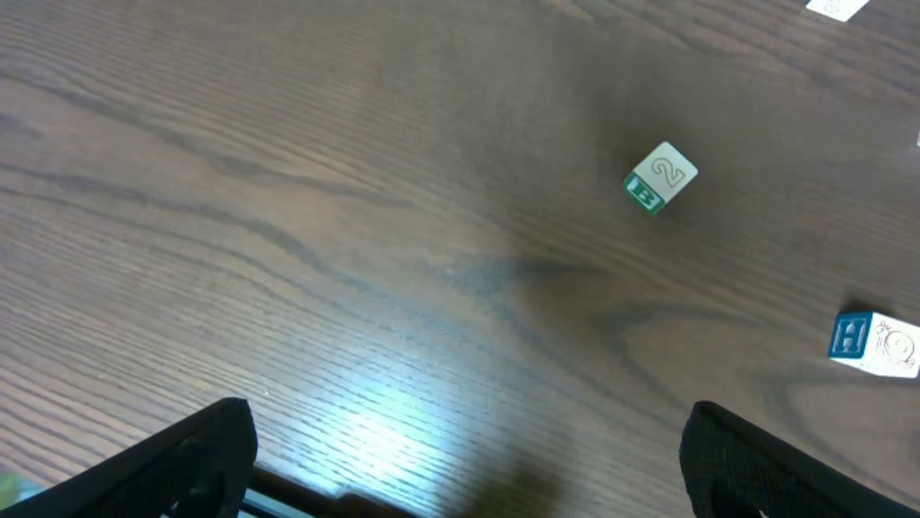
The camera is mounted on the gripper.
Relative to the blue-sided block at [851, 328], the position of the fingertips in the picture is lower.
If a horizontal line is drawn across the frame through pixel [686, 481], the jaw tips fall above it.
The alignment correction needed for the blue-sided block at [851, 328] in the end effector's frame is 24.2 centimeters to the right and 9.3 centimeters down.
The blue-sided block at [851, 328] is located 30.9 centimeters from the end effector's fingertips.
